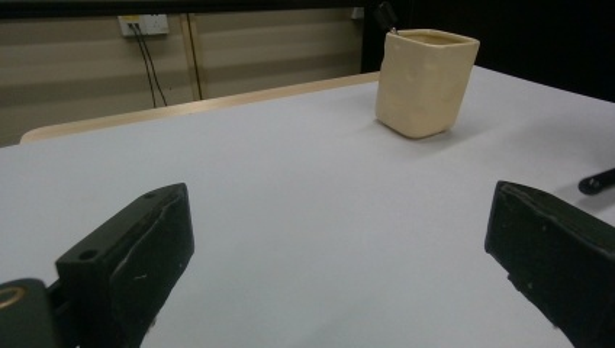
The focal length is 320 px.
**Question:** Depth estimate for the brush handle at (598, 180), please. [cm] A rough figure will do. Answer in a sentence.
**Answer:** The z-distance from the camera to the brush handle at (598, 180) is 28 cm.

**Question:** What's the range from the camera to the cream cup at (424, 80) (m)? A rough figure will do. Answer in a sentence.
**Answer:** Relative to the camera, the cream cup at (424, 80) sits at a depth of 0.33 m.

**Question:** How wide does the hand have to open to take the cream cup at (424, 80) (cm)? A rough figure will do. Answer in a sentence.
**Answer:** The physical width of the cream cup at (424, 80) comes out to 10 cm.

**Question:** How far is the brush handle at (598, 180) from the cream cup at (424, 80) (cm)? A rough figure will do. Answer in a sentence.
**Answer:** A string stretched from the brush handle at (598, 180) to the cream cup at (424, 80) would measure 18 cm.

